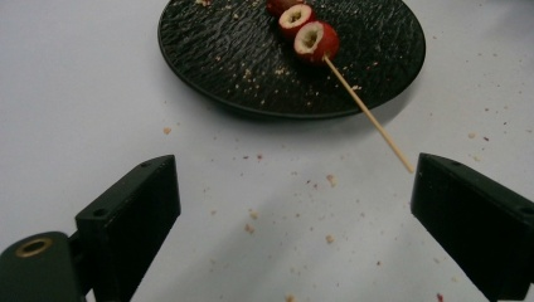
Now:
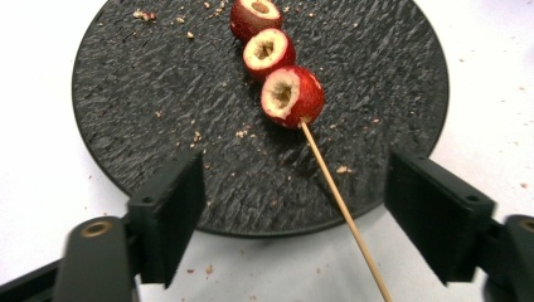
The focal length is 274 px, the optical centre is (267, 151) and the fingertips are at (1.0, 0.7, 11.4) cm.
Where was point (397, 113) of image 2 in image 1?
[390, 60]
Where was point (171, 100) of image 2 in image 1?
[227, 51]
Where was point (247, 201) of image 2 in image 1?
[289, 103]
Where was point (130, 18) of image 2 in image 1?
[193, 3]
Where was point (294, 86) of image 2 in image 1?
[319, 29]
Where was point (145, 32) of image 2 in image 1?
[204, 12]
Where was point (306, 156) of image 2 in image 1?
[327, 83]
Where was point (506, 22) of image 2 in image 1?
[465, 16]
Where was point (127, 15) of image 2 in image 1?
[191, 1]
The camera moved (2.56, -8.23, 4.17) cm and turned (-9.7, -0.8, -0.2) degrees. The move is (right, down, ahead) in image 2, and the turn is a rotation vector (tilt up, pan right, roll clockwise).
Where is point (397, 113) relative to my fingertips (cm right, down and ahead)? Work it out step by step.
In image 1: (390, 60)
Lens distortion: small
With the camera's turn undone = (390, 60) rotated by (9.7, 0.8, 0.2) degrees = (405, 5)
Parallax in y = 5 - 113 = -108 px
Pixels from centre = 5 - 151 = -146 px
Depth = (focal length · move down - pixels from centre · move ahead) / parallax = (274 · (-8.23) - (-146) · 4.17) / (-108) = (-2255.02 - (-608.82)) / (-108) = -1646.2 / (-108) = 15.2 cm
Right of the camera = (x - centre x) · depth / focal length = (397 - 267) · 15.2 / 274 = 7.2 cm
Down from the camera = (y - centre y) · depth / focal length = (113 - 151) · 15.2 / 274 = -2.1 cm
Offset = (right, down, depth) - fingertips = (7.2, -2.1, 15.2) - (1.0, 0.7, 11.4) = (6.2, -2.8, 3.8) cm
Between the fingers? no
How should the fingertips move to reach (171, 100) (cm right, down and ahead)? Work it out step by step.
In image 1: (227, 51)
Lens distortion: small
With the camera's turn undone = (227, 51) rotated by (9.7, 0.8, 0.2) degrees = (228, -5)
Parallax in y = -5 - 100 = -105 px
Pixels from centre = -5 - 151 = -156 px
Depth = (focal length · move down - pixels from centre · move ahead) / parallax = (274 · (-8.23) - (-156) · 4.17) / (-105) = (-2255.02 - (-650.52)) / (-105) = -1604.5 / (-105) = 15.3 cm
Right of the camera = (x - centre x) · depth / focal length = (171 - 267) · 15.3 / 274 = -5.4 cm
Down from the camera = (y - centre y) · depth / focal length = (100 - 151) · 15.3 / 274 = -2.8 cm
Offset = (right, down, depth) - fingertips = (-5.4, -2.8, 15.3) - (1.0, 0.7, 11.4) = (-6.4, -3.5, 3.9) cm
Between the fingers? no
